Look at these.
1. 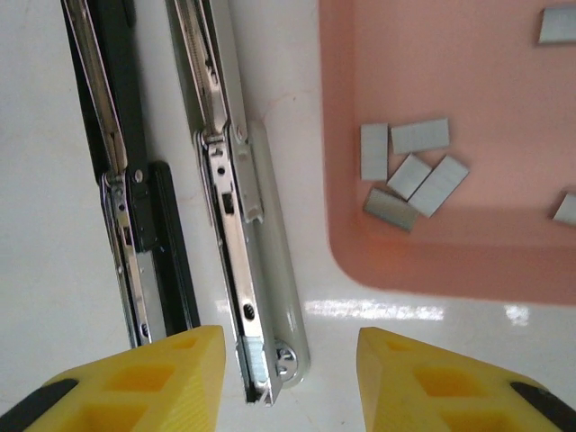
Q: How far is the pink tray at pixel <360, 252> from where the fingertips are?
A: 7.2 centimeters
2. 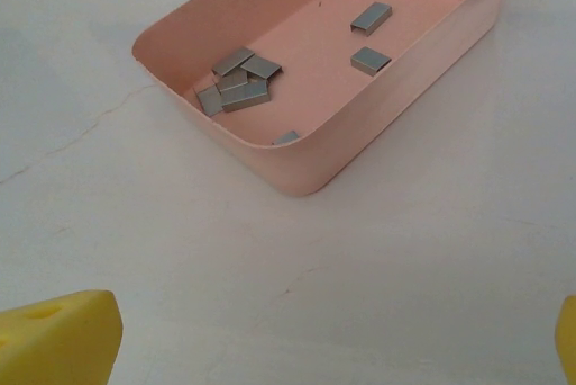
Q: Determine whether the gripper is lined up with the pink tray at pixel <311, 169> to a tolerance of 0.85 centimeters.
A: No
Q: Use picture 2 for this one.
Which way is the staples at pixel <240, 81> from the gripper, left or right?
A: Left
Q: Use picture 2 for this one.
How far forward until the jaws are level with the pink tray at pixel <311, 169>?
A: 9.3 centimeters
